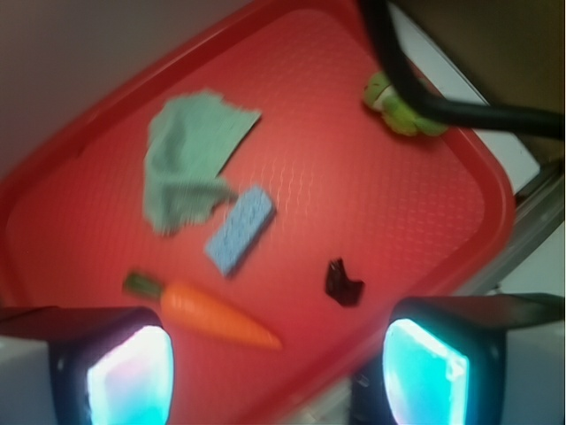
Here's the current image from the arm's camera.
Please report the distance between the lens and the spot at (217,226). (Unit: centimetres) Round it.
The camera is 25cm from the spot at (217,226).

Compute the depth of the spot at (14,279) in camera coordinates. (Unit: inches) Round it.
Looks like 10in.

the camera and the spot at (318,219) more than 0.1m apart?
Yes

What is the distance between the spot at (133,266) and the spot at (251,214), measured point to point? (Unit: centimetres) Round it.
My estimate is 11cm.

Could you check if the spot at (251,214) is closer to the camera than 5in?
No

